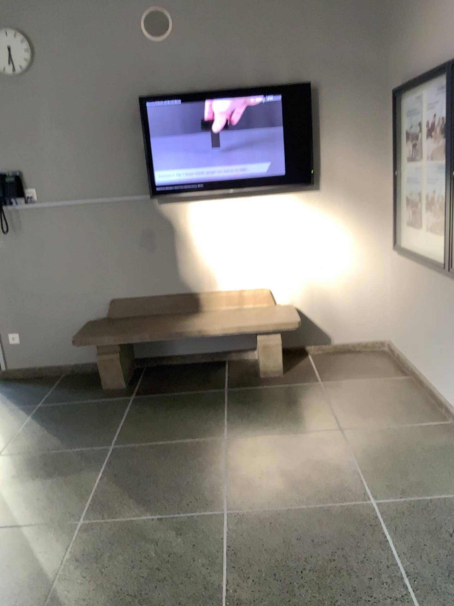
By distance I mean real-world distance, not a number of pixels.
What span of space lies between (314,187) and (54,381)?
2.60m

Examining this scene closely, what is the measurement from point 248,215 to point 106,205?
3.68ft

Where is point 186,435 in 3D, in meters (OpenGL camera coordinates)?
(-0.25, -0.82, -3.10)

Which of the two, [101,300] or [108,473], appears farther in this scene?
[101,300]

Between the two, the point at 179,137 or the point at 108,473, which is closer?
the point at 108,473

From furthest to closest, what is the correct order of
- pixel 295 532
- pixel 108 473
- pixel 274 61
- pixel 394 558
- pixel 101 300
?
pixel 101 300
pixel 274 61
pixel 108 473
pixel 295 532
pixel 394 558

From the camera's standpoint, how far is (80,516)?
2428mm

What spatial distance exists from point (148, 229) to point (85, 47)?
139 cm

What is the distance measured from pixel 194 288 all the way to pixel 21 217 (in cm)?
148

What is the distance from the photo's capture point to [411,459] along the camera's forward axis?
8.66 ft

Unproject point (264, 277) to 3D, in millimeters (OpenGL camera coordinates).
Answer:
(301, 197, -4141)

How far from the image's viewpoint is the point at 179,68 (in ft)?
12.3

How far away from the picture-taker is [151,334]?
3.77m

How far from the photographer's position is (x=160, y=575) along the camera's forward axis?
2.04m

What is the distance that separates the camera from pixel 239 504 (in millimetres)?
2418

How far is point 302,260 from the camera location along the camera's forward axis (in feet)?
13.5

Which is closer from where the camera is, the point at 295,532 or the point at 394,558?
the point at 394,558

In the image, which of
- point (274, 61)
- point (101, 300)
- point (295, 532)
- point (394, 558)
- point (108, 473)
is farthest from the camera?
point (101, 300)

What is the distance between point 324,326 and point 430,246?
50.1 inches

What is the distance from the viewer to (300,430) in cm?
303

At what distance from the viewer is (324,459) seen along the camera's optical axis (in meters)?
2.71

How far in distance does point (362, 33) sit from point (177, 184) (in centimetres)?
172

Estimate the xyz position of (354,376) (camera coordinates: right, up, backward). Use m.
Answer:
(0.93, -0.55, -3.72)
